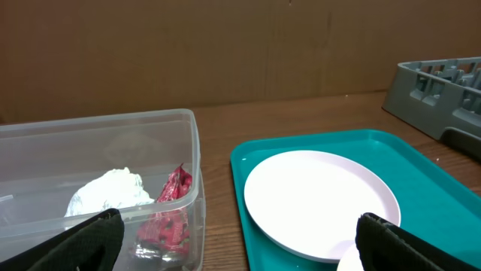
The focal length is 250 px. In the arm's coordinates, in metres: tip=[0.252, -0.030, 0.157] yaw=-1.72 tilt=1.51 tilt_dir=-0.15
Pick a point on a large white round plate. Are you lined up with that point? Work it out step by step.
Large white round plate: at (311, 190)
Spot straight below the gripper: below the picture
Offset right in the picture ~ 0.097 m
Offset up in the picture ~ 0.190 m
Picture right, in the arm's axes = (cos(yaw), sin(yaw)) = (cos(-1.72), sin(-1.72)) = (-0.149, -0.989)
Picture up, in the arm's axes = (-sin(yaw), cos(yaw)) = (0.989, -0.149)
Move = offset right * picture right + offset up * picture up = 0.097 * (-0.149, -0.989) + 0.190 * (0.989, -0.149) = (0.173, -0.124) m
Target = tip + move = (0.252, -0.030) + (0.173, -0.124) = (0.425, -0.154) m
Length of the move = sqrt(0.173**2 + (-0.124)**2) = 0.213 m
Lined up (within 0.02 m)? 0.213 >= 0.02, so no
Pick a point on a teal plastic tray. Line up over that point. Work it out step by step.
Teal plastic tray: at (440, 205)
Spot straight below the gripper: below the picture
Offset right in the picture ~ 0.256 m
Offset up in the picture ~ 0.160 m
Picture right, in the arm's axes = (cos(yaw), sin(yaw)) = (cos(-1.72), sin(-1.72)) = (-0.149, -0.989)
Picture up, in the arm's axes = (-sin(yaw), cos(yaw)) = (0.989, -0.149)
Move = offset right * picture right + offset up * picture up = 0.256 * (-0.149, -0.989) + 0.160 * (0.989, -0.149) = (0.120, -0.277) m
Target = tip + move = (0.252, -0.030) + (0.120, -0.277) = (0.372, -0.307) m
Length of the move = sqrt(0.120**2 + (-0.277)**2) = 0.302 m
Lined up before the move (within 0.02 m)? 0.302 >= 0.02, so no
